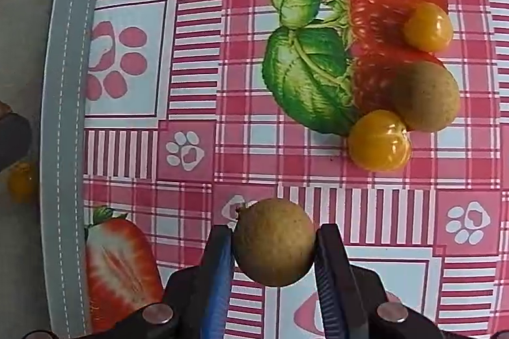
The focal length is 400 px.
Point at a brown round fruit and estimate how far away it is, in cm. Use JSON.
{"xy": [273, 240], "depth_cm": 11.0}
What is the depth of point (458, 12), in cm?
16.3
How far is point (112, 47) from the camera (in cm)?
20.0
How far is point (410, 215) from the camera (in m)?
0.16
